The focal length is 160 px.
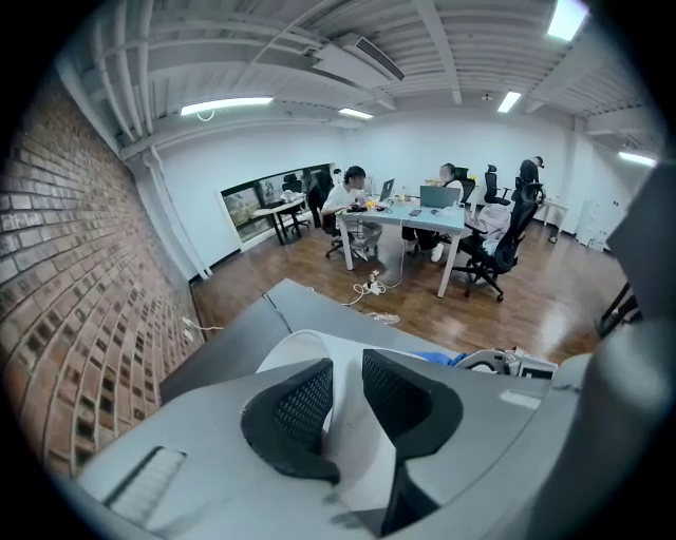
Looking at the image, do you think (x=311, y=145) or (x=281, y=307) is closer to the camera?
(x=281, y=307)

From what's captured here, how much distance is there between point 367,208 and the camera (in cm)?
146.9

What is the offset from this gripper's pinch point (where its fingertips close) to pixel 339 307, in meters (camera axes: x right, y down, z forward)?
(-0.021, 0.084, 0.498)

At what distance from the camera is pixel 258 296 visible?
1908 mm

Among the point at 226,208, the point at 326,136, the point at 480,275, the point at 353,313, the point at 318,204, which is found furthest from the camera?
the point at 326,136

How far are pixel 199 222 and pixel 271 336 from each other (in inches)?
127.25

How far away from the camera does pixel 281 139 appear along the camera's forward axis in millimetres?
2992

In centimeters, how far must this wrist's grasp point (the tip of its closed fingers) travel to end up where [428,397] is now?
6.2

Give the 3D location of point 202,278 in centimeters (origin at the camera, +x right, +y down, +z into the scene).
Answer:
(-278.6, 13.7, 255.5)

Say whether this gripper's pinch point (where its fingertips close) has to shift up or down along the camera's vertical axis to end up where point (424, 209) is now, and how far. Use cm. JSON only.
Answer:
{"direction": "up", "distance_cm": 65.5}

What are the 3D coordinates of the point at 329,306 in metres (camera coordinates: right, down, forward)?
(-0.055, 0.136, 0.621)

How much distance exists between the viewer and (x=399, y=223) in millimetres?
1272

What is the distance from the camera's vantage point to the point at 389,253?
87.41 inches

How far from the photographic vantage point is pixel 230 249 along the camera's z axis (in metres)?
2.990

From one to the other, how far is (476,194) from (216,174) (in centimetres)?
563.8

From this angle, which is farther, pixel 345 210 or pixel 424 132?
pixel 424 132

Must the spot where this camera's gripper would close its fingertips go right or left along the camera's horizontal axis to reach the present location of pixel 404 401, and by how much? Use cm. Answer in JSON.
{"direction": "right", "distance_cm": 2.3}

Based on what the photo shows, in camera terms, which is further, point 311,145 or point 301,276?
point 311,145

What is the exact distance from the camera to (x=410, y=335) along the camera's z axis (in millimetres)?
467

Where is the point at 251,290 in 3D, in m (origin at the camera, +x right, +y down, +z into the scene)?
(-1.267, 0.258, 2.037)

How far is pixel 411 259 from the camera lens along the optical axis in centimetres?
202.8

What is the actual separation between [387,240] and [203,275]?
3451 mm

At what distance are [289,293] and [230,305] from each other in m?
1.716

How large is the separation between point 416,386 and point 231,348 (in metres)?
0.680

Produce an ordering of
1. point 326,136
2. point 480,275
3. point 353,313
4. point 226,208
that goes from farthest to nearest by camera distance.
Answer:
point 326,136
point 226,208
point 480,275
point 353,313

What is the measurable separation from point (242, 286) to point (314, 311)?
6.802ft

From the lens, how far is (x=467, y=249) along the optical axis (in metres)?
1.324
